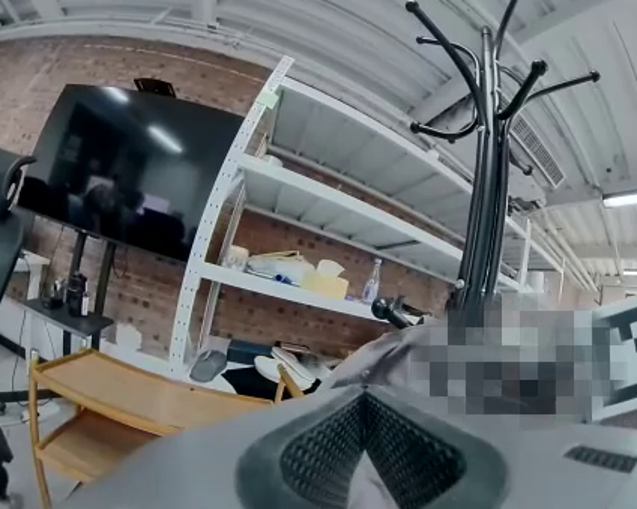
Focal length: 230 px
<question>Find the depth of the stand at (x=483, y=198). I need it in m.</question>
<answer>0.245 m</answer>
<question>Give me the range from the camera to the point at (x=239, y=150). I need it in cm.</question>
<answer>81.0 cm</answer>
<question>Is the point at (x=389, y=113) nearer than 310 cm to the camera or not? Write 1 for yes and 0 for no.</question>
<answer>1</answer>
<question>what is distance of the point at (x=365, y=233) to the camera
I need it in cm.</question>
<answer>130.0 cm</answer>
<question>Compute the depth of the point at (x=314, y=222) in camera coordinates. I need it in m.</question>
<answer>1.405 m</answer>
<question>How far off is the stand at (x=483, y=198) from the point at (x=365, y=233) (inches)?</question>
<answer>41.7 in</answer>
